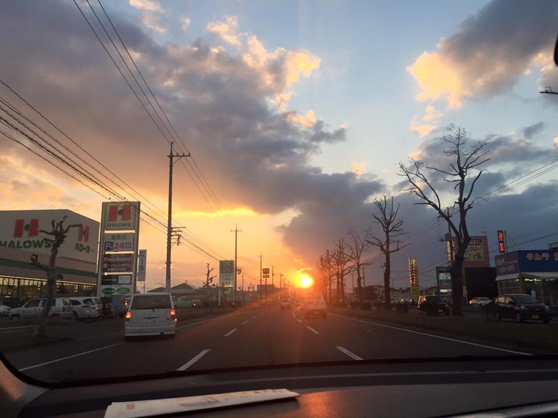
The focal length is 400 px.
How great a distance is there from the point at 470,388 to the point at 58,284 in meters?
58.8

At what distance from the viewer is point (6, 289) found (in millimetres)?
46062

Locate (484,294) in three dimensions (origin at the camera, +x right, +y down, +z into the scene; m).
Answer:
(28.27, 11.79, 55.16)

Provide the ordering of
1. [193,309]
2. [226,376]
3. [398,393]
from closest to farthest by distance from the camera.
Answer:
[398,393], [226,376], [193,309]

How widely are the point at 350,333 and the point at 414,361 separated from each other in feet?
24.8

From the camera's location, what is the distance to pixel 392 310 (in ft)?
111

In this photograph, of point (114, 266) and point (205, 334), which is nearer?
point (205, 334)

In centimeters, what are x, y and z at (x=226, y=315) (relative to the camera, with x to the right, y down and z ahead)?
(-508, 1042, 3916)

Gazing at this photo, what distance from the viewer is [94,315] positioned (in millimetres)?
29234

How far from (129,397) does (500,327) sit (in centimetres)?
1489

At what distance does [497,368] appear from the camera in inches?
269

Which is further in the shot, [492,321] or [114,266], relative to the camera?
[114,266]

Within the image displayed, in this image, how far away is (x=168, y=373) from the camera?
6203 mm

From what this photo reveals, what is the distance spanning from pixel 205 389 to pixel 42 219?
6067 cm

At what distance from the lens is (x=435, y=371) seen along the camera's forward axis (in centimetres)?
662

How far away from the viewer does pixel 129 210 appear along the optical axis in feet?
168

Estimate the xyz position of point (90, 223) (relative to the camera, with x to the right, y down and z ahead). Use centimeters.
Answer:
(-2858, 225, 6094)

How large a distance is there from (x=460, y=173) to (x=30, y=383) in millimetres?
22791

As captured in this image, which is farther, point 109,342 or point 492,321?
point 492,321

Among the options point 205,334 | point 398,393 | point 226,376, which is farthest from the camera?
point 205,334

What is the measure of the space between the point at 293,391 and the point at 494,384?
7.90 ft

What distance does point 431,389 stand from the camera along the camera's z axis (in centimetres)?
445

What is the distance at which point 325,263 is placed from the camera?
68.5 m
